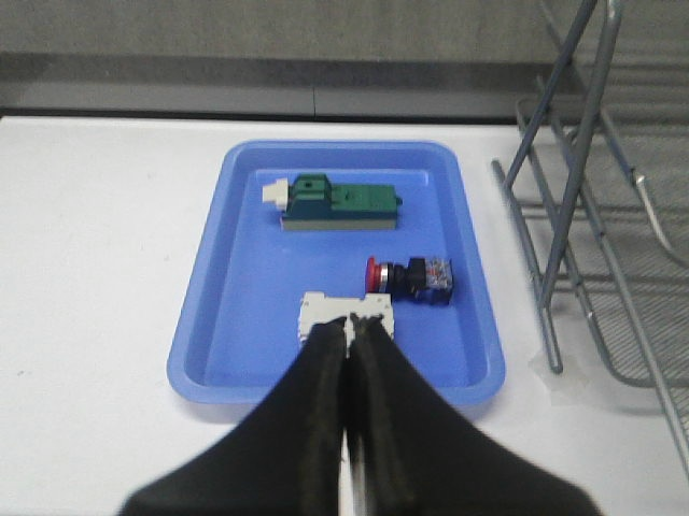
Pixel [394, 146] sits 611 mm from the camera.
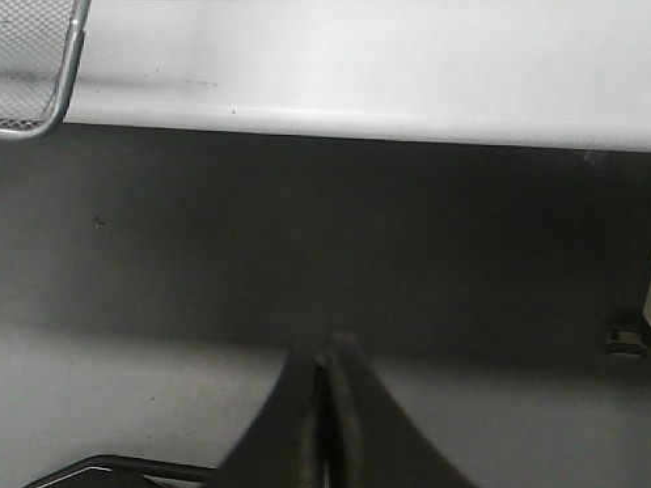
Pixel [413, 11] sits 415 mm from the camera.
